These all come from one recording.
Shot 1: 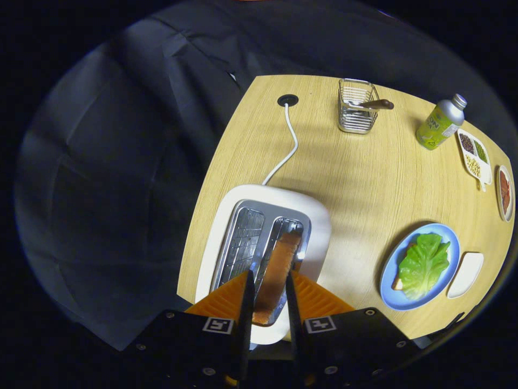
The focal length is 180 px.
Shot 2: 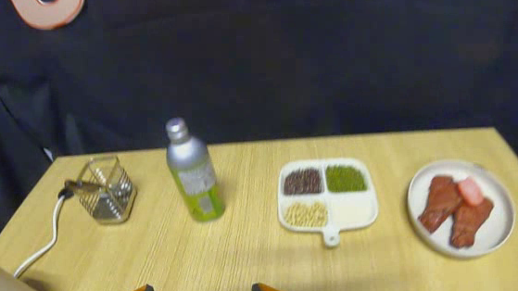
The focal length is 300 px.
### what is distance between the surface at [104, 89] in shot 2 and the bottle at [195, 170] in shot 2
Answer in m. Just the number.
0.485

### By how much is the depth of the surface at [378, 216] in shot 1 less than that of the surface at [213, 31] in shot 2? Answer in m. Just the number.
0.295

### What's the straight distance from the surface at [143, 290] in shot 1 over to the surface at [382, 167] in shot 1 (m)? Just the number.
0.862

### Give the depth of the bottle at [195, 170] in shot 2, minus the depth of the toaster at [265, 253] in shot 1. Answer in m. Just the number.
0.240

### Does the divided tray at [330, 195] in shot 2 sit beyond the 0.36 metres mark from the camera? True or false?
true

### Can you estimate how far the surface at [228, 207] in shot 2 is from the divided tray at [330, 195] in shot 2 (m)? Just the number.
0.178

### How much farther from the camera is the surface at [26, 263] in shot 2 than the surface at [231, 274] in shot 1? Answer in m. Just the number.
0.218

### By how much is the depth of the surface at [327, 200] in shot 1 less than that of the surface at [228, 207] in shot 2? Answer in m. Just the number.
0.202

